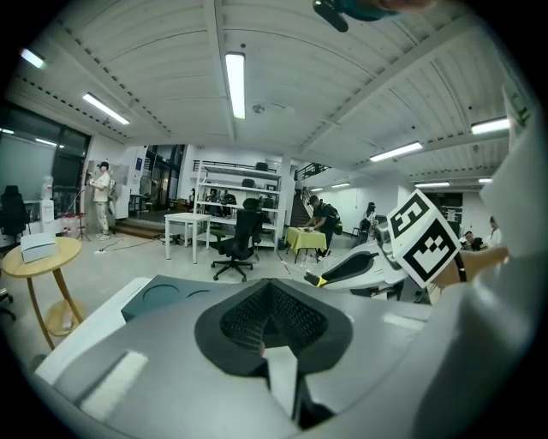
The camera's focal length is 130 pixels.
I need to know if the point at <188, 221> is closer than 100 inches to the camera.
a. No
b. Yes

b

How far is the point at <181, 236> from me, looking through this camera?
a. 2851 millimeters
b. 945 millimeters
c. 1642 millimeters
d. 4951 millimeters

a

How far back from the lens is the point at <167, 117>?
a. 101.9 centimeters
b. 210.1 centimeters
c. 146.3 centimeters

b

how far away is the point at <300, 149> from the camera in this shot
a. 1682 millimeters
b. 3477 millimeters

b

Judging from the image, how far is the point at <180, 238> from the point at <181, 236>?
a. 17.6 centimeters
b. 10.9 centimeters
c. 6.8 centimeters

b

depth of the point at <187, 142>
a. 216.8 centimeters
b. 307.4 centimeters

b

